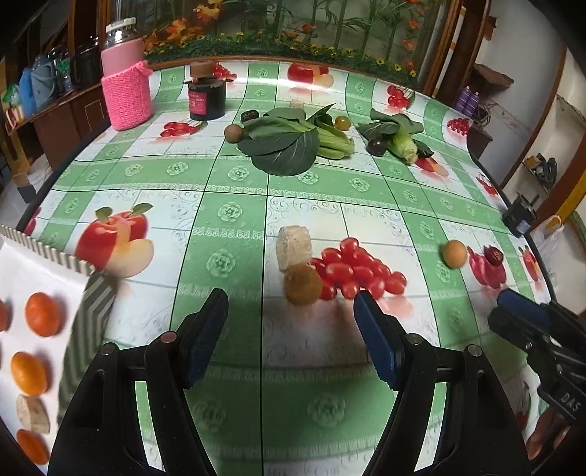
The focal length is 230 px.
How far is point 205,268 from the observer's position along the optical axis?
14.9cm

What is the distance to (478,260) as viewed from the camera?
0.198 m

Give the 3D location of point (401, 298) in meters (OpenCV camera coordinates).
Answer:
(0.086, 0.046, 0.155)

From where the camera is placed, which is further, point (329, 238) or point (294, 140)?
point (294, 140)

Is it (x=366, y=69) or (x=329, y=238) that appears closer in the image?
(x=329, y=238)

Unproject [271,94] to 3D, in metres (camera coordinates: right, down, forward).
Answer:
(-0.035, -0.271, 0.360)

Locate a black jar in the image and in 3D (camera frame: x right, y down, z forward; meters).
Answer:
(207,99), at (-0.116, -0.195, 0.256)

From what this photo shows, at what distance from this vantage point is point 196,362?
0.067m

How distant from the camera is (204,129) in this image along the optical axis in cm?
26.5

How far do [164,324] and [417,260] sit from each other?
0.205 meters

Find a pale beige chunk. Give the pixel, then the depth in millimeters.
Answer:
(294, 247), 140 millimeters

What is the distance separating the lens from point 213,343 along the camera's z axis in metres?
0.087

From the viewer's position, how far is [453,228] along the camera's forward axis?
220 millimetres

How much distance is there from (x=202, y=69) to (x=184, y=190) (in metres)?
0.191

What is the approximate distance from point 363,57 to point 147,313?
1351 millimetres

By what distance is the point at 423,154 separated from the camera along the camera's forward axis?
0.302 m

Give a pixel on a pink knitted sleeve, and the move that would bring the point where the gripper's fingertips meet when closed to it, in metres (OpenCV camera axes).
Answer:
[126,92], offset (-0.237, -0.248, 0.077)

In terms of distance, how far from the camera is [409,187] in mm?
250

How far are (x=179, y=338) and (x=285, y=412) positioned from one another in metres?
0.078

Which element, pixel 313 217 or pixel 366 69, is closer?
pixel 313 217

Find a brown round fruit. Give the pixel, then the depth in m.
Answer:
(303,285), 0.132 m
